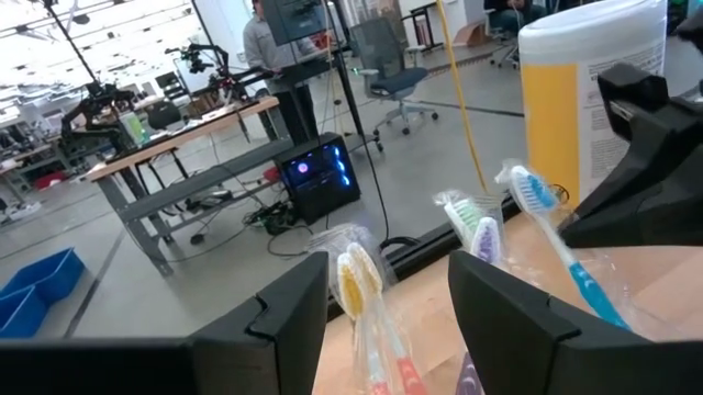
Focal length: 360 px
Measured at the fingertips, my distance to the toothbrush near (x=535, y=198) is 12.0 cm.
